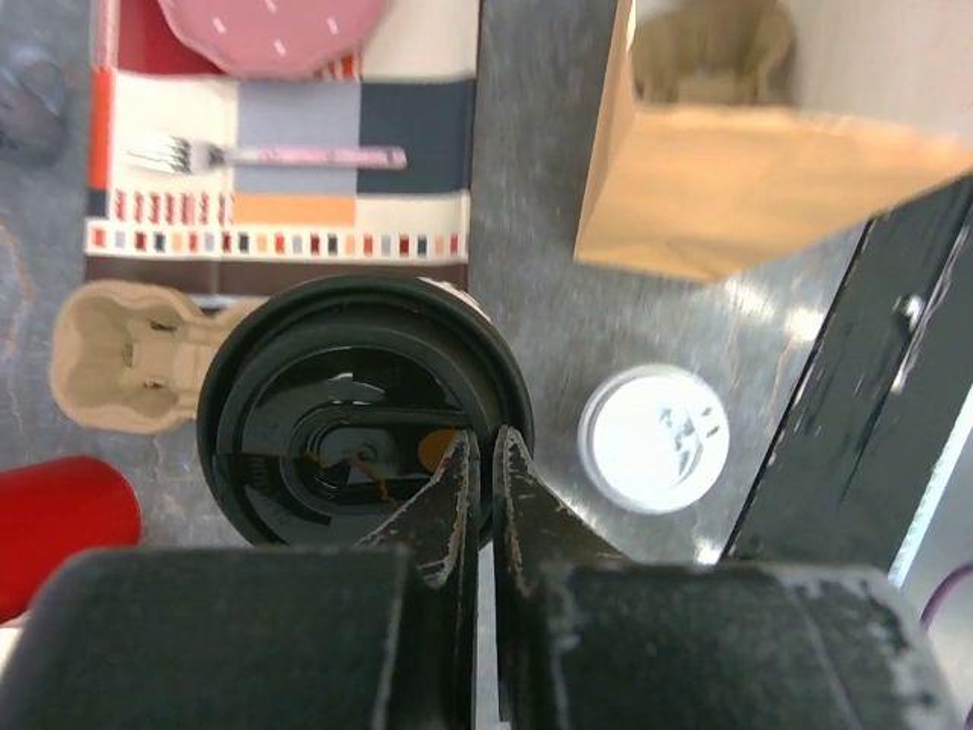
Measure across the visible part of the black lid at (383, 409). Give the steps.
Physical size: about 8.3 cm
Edges: (198, 409), (531, 409)
Size in the image = 531 - 198 = 333 px
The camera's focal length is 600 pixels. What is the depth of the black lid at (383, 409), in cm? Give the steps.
Distance = focal length * physical size / size in the image = 600 * 8.3 / 333 = 15.0 cm
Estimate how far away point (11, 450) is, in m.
0.478
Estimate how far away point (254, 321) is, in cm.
14.4
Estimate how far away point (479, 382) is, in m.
0.148
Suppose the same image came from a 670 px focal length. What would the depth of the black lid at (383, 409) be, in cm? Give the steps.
Distance = focal length * physical size / size in the image = 670 * 8.3 / 333 = 16.7 cm
